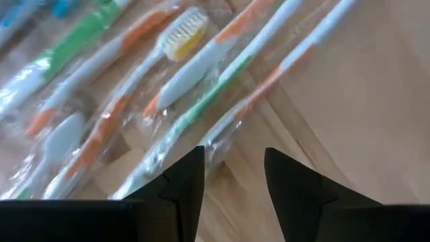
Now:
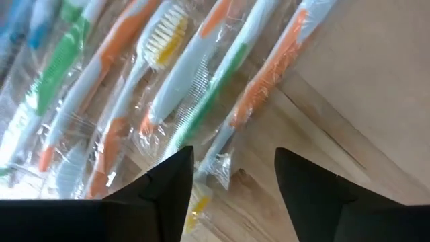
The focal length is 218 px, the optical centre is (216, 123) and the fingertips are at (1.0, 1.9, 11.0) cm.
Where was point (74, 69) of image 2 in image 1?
[93, 44]
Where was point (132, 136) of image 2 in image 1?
[133, 116]
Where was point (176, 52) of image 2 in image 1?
[191, 51]
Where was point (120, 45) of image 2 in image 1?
[143, 33]
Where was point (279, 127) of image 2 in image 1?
[262, 131]
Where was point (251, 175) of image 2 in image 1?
[231, 168]
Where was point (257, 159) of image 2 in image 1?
[239, 154]
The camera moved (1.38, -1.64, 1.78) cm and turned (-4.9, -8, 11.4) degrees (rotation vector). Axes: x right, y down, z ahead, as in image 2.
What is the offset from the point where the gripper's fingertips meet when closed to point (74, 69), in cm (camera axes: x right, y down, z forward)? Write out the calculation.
In image 1: (93, 44)
Lens distortion: small
With the camera's turn undone = (93, 44) rotated by (4.9, 8, -11.4) degrees = (113, 51)
Parallax in x = 113 - 74 = 39 px
Pixels from centre = 113 - 216 = -103 px
Depth = (focal length * move right - pixels from centre * move ahead) / parallax = (218 * 1.38 - (-103) * 1.78) / 39 = (300.84 - (-183.34)) / 39 = 484.18 / 39 = 12.4 cm
Right of the camera = (x - centre x) * depth / focal length = (74 - 216) * 12.4 / 218 = -8.1 cm
Down from the camera = (y - centre y) * depth / focal length = (69 - 123) * 12.4 / 218 = -3.1 cm
From the fingertips = (right, down, depth) - fingertips = (-8.1, -3.1, 12.4) - (1.0, 1.9, 11.0) = (-9.1, -5.0, 1.4) cm
Would closing now pinch that exact spot? no
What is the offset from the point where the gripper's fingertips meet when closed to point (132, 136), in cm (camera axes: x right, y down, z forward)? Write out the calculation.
In image 1: (133, 116)
Lens distortion: small
With the camera's turn undone = (133, 116) rotated by (4.9, 8, -11.4) degrees = (164, 111)
Parallax in x = 164 - 132 = 32 px
Pixels from centre = 164 - 216 = -52 px
Depth = (focal length * move right - pixels from centre * move ahead) / parallax = (218 * 1.38 - (-52) * 1.78) / 32 = (300.84 - (-92.56)) / 32 = 393.4 / 32 = 12.3 cm
Right of the camera = (x - centre x) * depth / focal length = (132 - 216) * 12.3 / 218 = -4.7 cm
Down from the camera = (y - centre y) * depth / focal length = (136 - 123) * 12.3 / 218 = 0.7 cm
From the fingertips = (right, down, depth) - fingertips = (-4.7, 0.7, 12.3) - (1.0, 1.9, 11.0) = (-5.7, -1.2, 1.3) cm
Would closing now pinch that exact spot? no
